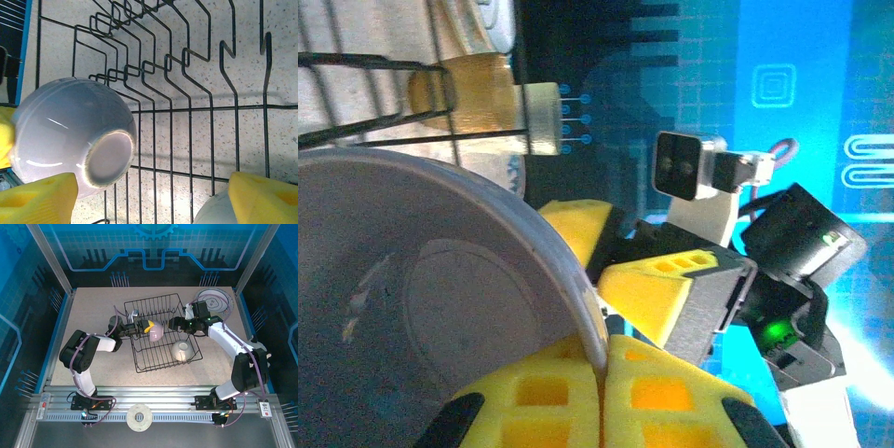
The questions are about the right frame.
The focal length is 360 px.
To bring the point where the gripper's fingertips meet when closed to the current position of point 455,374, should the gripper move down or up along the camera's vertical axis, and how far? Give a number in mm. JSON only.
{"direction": "down", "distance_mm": 23}

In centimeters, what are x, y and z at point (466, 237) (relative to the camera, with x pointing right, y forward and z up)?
(-4.7, 13.1, -0.5)

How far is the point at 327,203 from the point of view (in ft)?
0.328

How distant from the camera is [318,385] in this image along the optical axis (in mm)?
117

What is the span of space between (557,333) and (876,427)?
0.987 m

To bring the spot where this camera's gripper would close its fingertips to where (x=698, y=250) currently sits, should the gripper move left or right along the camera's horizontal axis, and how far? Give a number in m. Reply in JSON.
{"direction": "right", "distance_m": 0.054}

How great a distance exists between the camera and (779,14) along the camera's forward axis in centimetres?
63.1

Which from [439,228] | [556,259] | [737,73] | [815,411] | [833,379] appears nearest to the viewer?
[556,259]

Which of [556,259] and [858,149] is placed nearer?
[556,259]

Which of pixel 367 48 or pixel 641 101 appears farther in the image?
pixel 641 101

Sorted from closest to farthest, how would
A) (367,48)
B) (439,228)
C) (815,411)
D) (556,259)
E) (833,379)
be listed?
1. (556,259)
2. (439,228)
3. (367,48)
4. (833,379)
5. (815,411)

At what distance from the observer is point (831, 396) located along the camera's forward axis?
12.31 inches

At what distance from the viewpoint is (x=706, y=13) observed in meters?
0.639

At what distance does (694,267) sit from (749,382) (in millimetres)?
728

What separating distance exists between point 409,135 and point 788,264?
327mm

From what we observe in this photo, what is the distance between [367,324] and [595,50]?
642 mm

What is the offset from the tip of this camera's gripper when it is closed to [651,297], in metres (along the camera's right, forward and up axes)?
(0.023, 0.069, 0.001)

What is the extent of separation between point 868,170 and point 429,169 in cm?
81.1

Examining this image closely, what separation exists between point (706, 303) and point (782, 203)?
14.1 centimetres

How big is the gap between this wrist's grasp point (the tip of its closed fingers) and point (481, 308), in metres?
0.062

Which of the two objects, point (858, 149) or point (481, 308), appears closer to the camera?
point (481, 308)

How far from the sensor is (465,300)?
0.448ft

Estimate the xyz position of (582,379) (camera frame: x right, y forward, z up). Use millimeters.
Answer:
(-3, 68, -29)

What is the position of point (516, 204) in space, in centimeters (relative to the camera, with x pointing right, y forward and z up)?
(-1.9, 8.6, 0.4)

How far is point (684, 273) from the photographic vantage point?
0.167 meters

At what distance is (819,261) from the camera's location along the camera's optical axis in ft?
0.865

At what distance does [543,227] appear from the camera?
0.087 meters
